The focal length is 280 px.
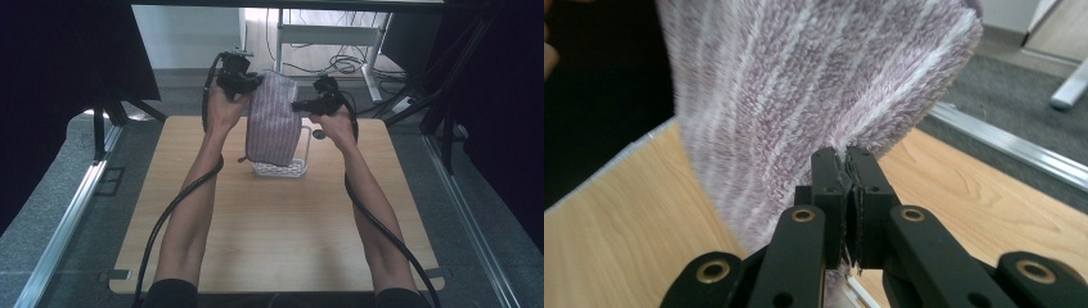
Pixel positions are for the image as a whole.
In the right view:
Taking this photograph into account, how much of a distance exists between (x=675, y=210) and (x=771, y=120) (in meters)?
0.32

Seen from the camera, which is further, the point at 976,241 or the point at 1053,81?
the point at 1053,81

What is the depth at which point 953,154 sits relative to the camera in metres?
0.35

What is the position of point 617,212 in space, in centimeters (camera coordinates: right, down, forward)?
(-29.3, 8.7, 41.1)

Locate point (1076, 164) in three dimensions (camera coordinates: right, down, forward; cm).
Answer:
(88.0, 3.8, 93.6)

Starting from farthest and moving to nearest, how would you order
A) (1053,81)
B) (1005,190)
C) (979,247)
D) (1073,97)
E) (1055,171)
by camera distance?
(1053,81) → (1073,97) → (1055,171) → (1005,190) → (979,247)

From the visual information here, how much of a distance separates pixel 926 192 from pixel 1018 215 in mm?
92

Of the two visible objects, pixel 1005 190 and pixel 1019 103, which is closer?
pixel 1005 190

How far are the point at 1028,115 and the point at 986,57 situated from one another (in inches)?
15.12

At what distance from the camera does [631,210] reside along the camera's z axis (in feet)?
1.33

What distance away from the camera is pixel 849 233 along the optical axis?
3.44 inches

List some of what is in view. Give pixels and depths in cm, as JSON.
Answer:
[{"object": "towel", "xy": [801, 82], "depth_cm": 12.6}]

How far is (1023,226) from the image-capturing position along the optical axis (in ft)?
0.94

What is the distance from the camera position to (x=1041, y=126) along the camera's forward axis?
1.05 meters

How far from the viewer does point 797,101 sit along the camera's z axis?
12.9 centimetres

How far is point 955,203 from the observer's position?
1.034 feet

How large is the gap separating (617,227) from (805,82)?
0.41m

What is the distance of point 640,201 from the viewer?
415 mm
